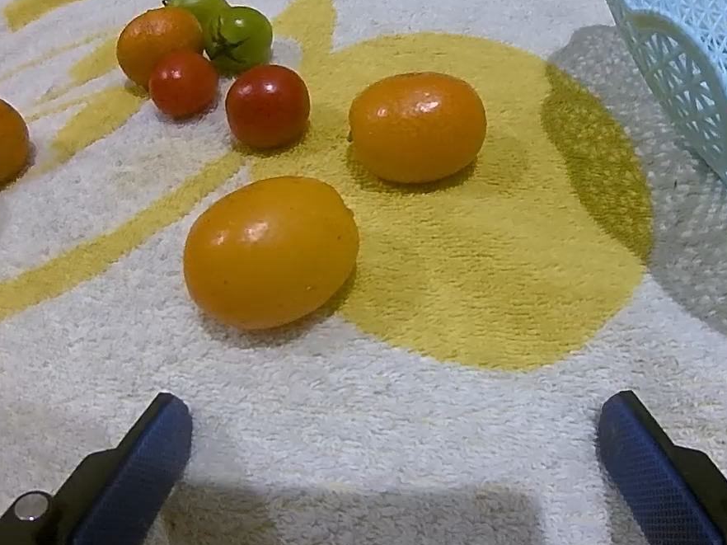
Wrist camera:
Is the smooth orange-yellow fruit at (269, 251) more than 0.8in wide, edge to edge? Write 1 for yes and 0 for no.
=> 1
When you look at this picture and think about how far things are from the camera, which would you say is nearer, the orange tomato at (159, 31) or the orange fruit at (420, 124)? Answer in a sentence.
=> That would be the orange fruit.
What depth would a depth sensor at the camera report for the smooth orange-yellow fruit at (269, 251)? Report lengths in inches. No need to be exact. Tell me briefly.
=> 4in from the camera.
